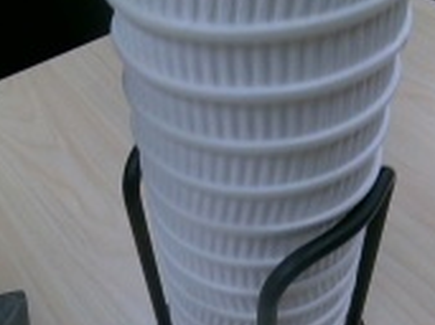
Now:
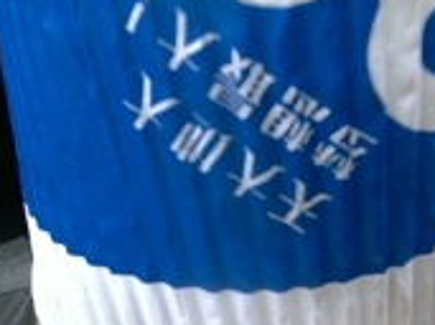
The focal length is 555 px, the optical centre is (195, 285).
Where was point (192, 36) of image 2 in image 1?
out of view
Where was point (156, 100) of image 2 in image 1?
out of view
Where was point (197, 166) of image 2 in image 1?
out of view
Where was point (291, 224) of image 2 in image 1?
out of view
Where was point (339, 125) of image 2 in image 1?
out of view
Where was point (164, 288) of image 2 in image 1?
out of view
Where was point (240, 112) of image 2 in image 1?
out of view
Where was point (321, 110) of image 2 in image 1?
out of view
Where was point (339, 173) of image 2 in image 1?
out of view
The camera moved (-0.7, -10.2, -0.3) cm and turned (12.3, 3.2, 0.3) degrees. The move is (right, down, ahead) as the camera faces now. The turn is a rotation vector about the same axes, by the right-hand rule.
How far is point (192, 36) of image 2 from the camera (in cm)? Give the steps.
Same point in image 1: out of view, so can't triangulate
Estimated depth ≈ 4.2 cm
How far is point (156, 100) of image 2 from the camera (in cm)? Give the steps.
Same point in image 1: out of view, so can't triangulate
Estimated depth ≈ 4.5 cm
